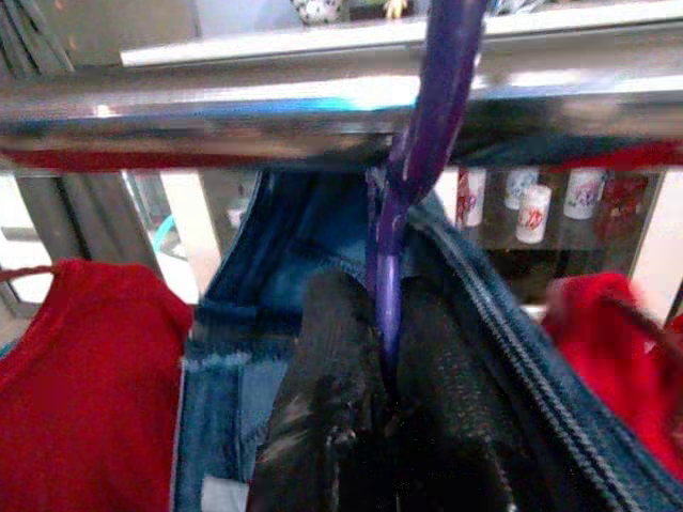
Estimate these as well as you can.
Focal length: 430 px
Operator: Between pixel [537, 421] and pixel [184, 487], what's closest to the camera?
Robot: pixel [537, 421]
Operator: When you look at this photo, can you tell me which of the two, pixel [120, 242] or pixel [320, 250], is positioned farther away from the camera that took it?
Robot: pixel [120, 242]
Operator: I want the one farther from the camera, pixel [372, 102] or pixel [211, 433].
Robot: pixel [211, 433]
